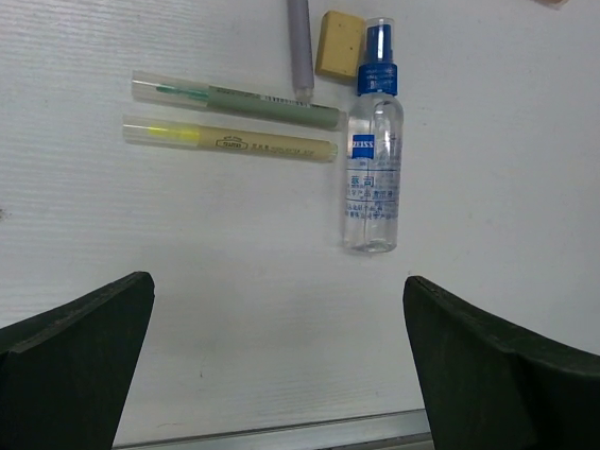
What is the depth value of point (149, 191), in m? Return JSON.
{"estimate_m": 0.223}
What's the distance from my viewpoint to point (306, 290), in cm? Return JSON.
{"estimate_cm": 26.2}
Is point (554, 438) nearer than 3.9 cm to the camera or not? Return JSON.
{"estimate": false}
